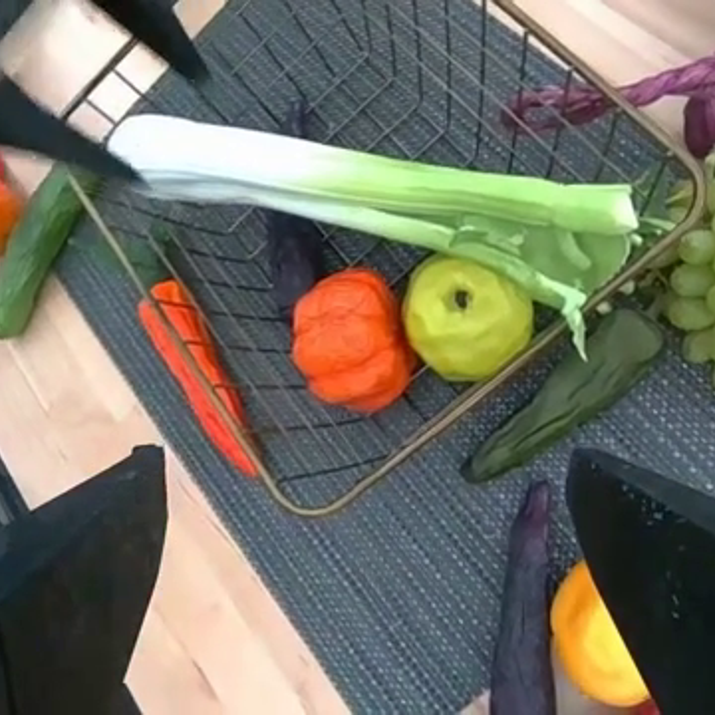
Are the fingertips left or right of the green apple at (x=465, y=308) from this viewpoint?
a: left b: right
a
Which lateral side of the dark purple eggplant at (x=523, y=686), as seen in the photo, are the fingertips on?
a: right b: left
b
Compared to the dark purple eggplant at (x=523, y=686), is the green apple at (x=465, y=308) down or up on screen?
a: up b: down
a
